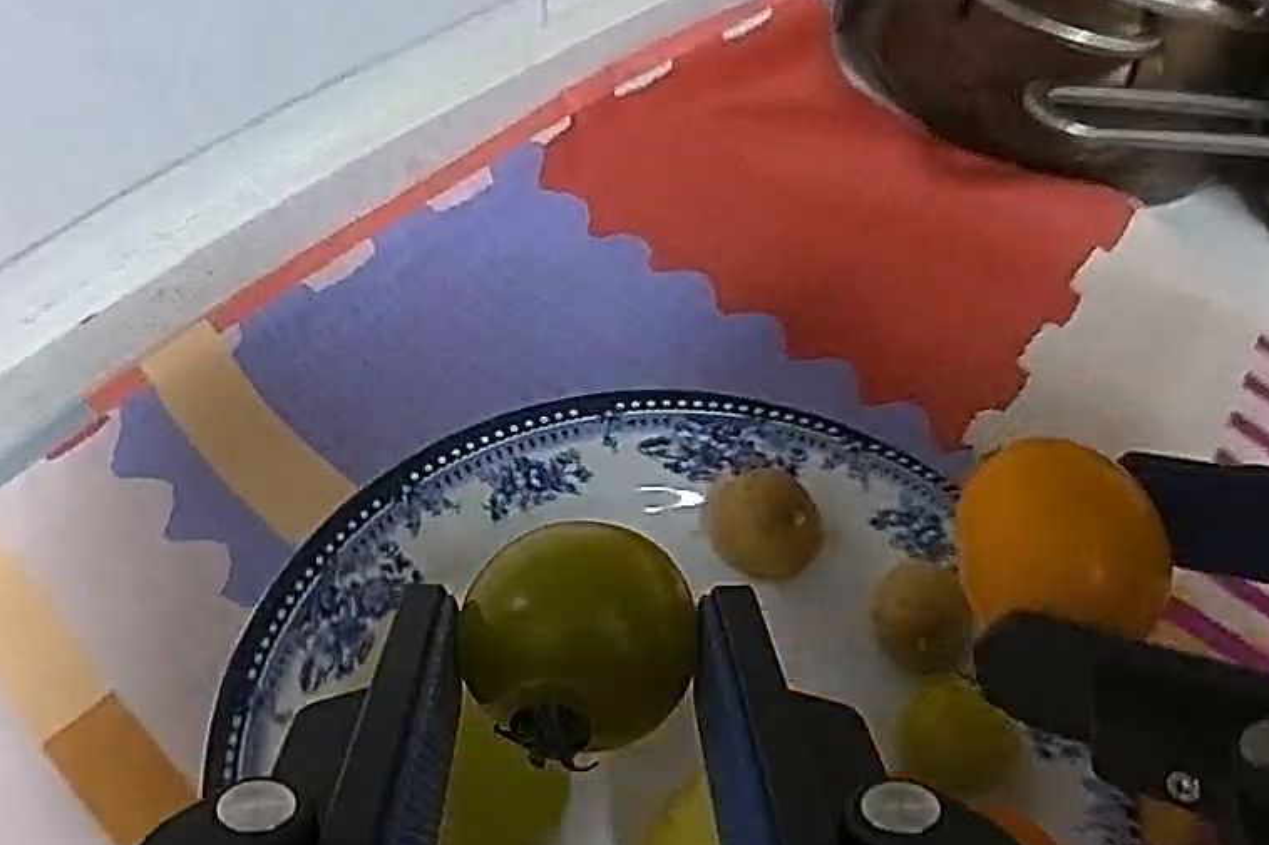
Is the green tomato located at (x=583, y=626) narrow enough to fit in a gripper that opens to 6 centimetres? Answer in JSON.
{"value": true}
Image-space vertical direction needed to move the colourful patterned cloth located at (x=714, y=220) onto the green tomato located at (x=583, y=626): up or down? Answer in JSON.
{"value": "down"}
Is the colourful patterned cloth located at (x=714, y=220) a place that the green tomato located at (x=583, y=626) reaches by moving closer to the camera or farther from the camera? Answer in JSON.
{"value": "farther"}
